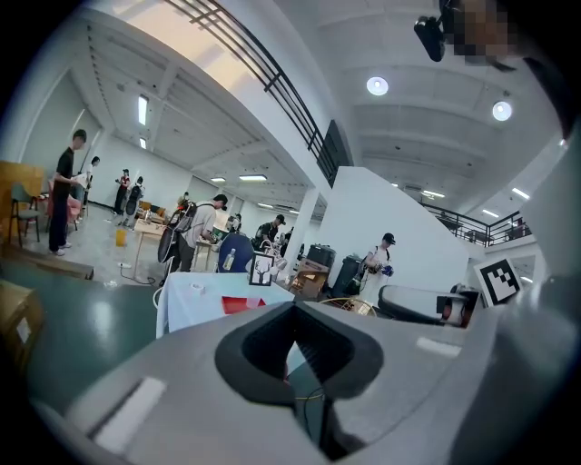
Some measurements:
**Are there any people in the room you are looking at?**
Yes, several people are standing around the room.

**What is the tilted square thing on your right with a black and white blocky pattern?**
It is a printed fiducial marker, a bit like a simple QR code.

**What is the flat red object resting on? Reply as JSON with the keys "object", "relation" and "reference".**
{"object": "flat red object", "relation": "on", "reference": "table with a pale blue cover"}

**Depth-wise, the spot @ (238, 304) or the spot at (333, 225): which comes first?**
The nearer one is the spot @ (238, 304).

